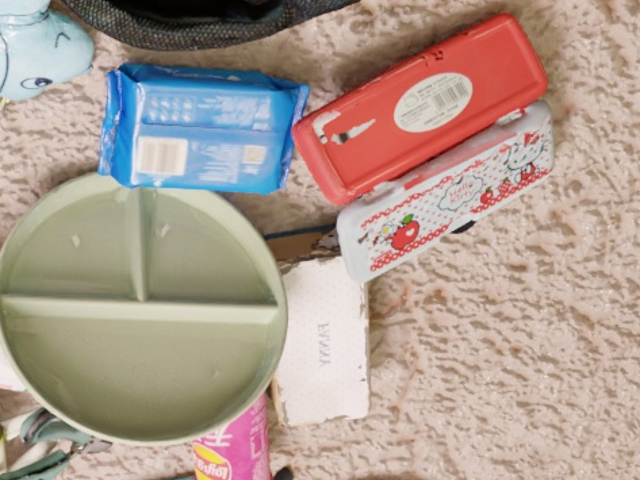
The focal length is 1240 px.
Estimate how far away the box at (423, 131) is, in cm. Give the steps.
Opposite edges: (324, 197), (547, 79)
True size ≈ 19.6 cm
Apparent size = √((547 − 324)² + (197 − 79)²) = 252 px
Distance from the camera = focal length × true size ÷ apparent size = 1240 × 19.6 ÷ 252 = 96.4 cm
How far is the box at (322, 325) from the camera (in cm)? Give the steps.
Opposite edges: (315, 226), (324, 421)
True size ≈ 16.7 cm
Apparent size = √((324 − 315)² + (421 − 226)²) = 195 px
Distance from the camera = focal length × true size ÷ apparent size = 1240 × 16.7 ÷ 195 = 106.2 cm
